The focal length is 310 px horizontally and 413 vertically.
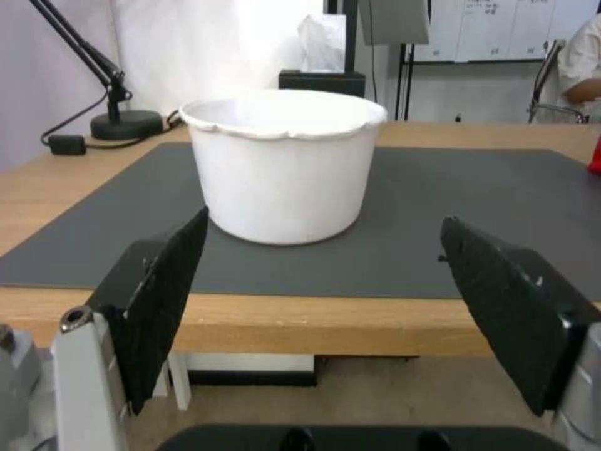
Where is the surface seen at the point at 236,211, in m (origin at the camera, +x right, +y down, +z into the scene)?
(-0.065, -0.012, 0.312)

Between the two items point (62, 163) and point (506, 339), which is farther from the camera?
point (62, 163)

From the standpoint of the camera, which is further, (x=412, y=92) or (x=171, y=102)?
(x=412, y=92)

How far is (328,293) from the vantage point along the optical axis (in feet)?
0.893

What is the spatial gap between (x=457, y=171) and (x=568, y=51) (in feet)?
6.311

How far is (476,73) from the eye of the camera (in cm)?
284.4

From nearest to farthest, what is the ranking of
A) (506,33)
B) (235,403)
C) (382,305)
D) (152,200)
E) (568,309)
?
(568,309) → (382,305) → (152,200) → (235,403) → (506,33)

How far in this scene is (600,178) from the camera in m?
0.499

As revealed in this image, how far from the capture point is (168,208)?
385mm

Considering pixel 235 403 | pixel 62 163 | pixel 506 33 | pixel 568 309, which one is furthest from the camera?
pixel 506 33

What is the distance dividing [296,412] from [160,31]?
0.981 m

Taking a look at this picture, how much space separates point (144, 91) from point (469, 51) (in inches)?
108.37

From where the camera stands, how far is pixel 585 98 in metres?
1.644

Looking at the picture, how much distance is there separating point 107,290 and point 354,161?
10.14 inches

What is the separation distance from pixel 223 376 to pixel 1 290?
961 mm

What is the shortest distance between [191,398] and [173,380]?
3.49 inches

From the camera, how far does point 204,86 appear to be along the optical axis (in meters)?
0.825

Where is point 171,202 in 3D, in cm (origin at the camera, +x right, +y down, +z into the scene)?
(-16.9, -2.4, 39.9)

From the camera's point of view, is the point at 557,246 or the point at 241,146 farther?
the point at 557,246

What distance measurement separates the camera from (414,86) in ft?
9.412

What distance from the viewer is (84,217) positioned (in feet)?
1.187

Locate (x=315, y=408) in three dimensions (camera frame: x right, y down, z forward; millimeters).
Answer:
(54, 485, 1078)

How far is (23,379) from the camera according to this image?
0.072m
